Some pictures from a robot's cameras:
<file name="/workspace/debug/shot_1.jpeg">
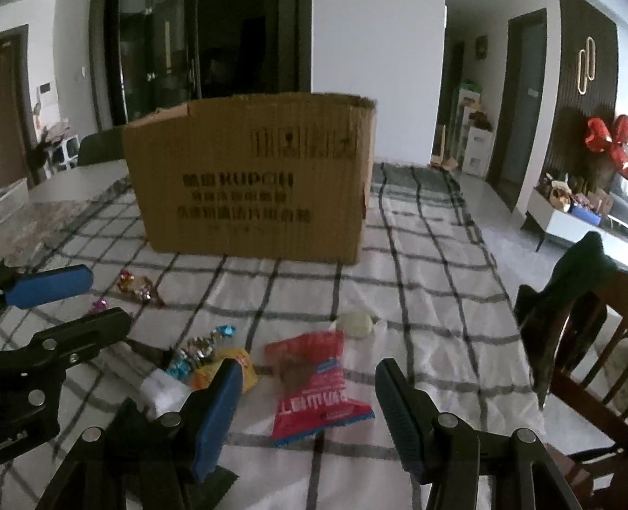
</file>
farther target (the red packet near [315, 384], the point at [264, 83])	The point at [264, 83].
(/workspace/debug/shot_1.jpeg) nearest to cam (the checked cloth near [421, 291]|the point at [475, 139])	The checked cloth near [421, 291].
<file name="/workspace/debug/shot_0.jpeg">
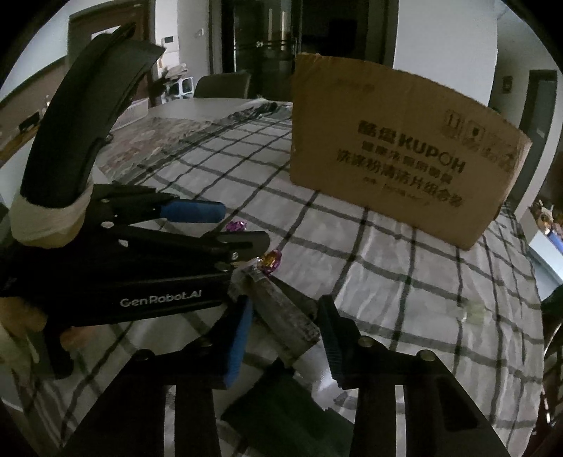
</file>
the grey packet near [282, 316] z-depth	11.9 cm.
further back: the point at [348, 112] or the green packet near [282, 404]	The point at [348, 112].
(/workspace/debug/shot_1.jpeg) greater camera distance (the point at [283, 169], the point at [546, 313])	The point at [546, 313].
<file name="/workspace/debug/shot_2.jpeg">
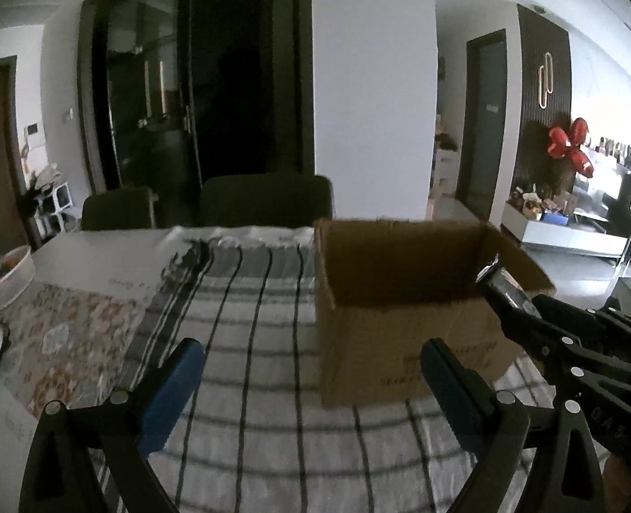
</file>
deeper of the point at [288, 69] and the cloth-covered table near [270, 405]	The point at [288, 69].
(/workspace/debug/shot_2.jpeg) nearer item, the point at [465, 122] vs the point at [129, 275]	The point at [129, 275].
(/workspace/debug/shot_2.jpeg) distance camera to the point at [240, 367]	30.9 cm.
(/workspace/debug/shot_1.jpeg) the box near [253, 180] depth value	23.6 cm.
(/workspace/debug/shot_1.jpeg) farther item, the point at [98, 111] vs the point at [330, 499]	The point at [98, 111].
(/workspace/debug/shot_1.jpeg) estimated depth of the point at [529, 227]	187.2 cm.
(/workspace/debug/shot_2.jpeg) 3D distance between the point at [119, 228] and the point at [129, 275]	34.2 cm.
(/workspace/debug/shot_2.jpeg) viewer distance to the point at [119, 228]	70.3 cm.
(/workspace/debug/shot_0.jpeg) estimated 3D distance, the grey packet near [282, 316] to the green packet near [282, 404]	5.1 cm.
